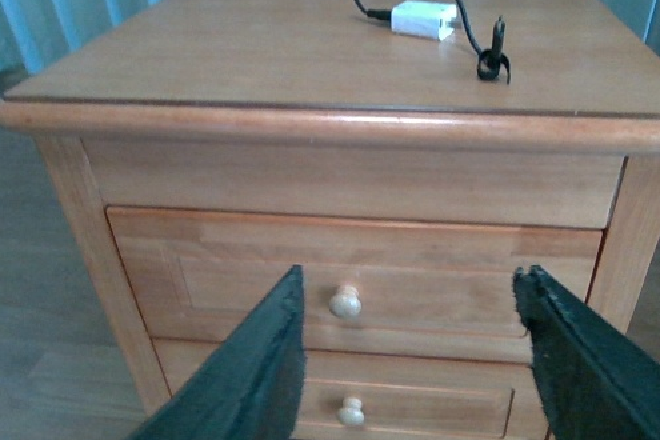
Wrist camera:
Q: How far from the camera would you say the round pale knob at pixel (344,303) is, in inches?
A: 16
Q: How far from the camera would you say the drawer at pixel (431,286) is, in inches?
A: 16
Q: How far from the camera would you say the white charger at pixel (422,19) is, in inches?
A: 18
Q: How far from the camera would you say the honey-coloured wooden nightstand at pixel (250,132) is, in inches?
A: 14
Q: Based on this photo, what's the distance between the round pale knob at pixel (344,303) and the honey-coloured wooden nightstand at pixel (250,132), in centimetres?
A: 16
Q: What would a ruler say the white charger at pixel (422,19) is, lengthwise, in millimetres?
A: 55
